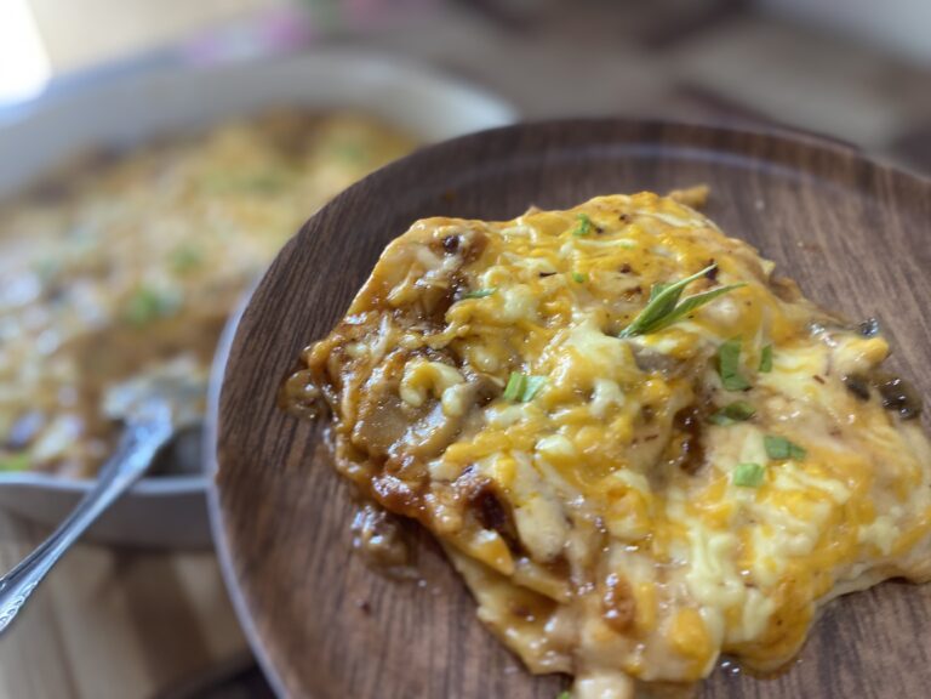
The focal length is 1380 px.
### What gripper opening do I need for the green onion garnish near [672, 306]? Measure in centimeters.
0.9 centimeters

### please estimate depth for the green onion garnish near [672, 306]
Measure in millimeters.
308 millimeters

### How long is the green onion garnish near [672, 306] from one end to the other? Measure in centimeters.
2.9 centimeters

